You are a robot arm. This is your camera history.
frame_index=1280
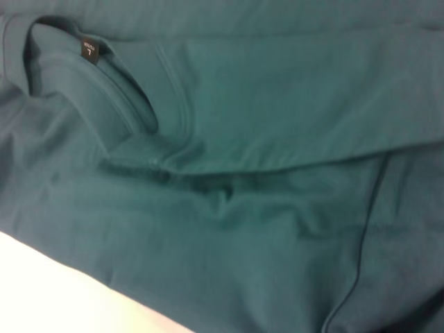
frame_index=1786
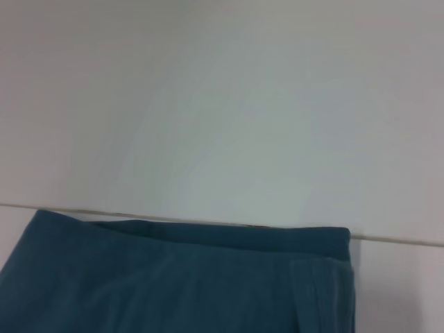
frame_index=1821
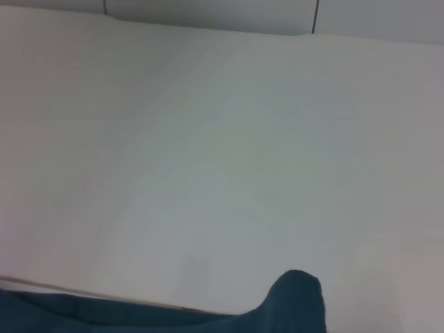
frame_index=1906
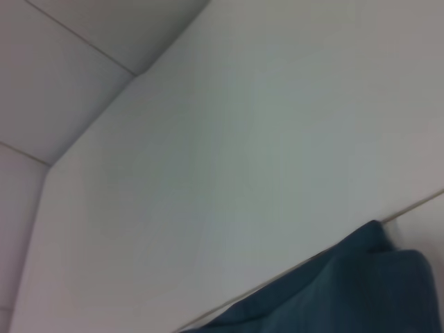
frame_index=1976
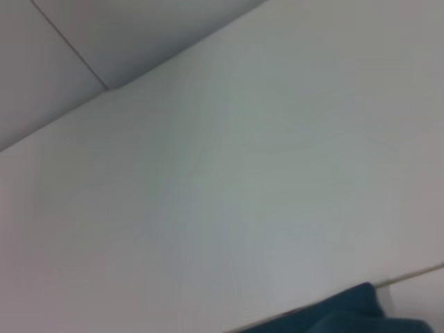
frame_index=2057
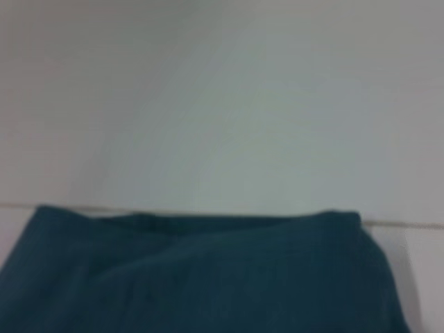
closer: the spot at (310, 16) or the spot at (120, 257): spot at (120, 257)
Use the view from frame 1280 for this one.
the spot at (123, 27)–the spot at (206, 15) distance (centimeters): 7.4
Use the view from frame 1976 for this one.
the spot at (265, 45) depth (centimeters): 62.9
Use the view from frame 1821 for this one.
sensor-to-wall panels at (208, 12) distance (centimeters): 75.7
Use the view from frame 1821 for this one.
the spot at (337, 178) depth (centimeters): 43.9
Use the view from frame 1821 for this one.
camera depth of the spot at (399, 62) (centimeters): 67.1
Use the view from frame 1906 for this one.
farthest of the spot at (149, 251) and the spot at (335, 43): spot at (149, 251)
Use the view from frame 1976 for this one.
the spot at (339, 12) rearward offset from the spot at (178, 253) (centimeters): 15.0
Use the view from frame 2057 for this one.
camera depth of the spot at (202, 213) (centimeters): 31.9
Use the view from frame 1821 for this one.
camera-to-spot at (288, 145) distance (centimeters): 48.4
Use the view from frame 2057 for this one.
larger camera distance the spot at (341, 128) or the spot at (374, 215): spot at (341, 128)
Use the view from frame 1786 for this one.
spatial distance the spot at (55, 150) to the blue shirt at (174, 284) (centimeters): 20.2
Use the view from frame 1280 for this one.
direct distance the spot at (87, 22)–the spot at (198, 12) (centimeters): 10.8
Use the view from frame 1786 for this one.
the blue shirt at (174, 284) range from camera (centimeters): 27.8
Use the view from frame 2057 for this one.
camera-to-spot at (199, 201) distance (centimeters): 32.9
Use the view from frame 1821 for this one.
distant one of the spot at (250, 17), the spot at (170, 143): spot at (250, 17)
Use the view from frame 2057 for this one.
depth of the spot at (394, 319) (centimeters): 23.4
